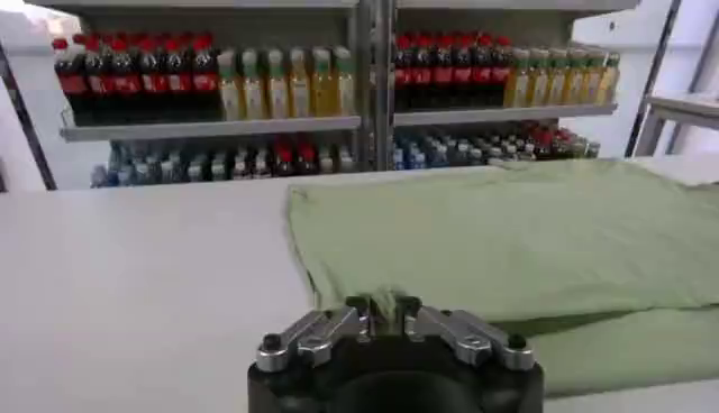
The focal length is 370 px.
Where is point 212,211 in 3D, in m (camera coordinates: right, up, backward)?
(-0.174, 0.000, -0.436)

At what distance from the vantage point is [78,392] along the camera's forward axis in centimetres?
21.7

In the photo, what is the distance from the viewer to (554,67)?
1.308 meters

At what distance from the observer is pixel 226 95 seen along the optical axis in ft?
3.728

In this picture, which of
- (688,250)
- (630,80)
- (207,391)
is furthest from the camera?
(630,80)

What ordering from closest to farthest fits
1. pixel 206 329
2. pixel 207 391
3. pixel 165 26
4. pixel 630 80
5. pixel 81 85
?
1. pixel 207 391
2. pixel 206 329
3. pixel 81 85
4. pixel 165 26
5. pixel 630 80

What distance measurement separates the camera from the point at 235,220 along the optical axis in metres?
0.419

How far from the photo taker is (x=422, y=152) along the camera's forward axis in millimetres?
1437

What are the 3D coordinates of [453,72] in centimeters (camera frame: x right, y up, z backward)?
(31.2, 46.9, -124.5)

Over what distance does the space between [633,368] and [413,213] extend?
0.827ft

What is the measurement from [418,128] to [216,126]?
2.525ft

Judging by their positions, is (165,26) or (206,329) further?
(165,26)

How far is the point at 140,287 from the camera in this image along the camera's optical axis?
307 mm

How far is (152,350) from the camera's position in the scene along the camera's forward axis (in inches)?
9.71

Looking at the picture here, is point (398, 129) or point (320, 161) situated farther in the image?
point (398, 129)

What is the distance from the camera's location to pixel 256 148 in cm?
138.4

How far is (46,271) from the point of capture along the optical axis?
0.327 metres

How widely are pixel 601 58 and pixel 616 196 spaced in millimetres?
1136

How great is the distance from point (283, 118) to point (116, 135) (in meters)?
0.495

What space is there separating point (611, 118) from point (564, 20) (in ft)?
2.625

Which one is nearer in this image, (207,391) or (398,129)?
(207,391)

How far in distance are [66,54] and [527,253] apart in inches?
50.67

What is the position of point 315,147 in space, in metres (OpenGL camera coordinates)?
(-0.167, 0.234, -1.359)
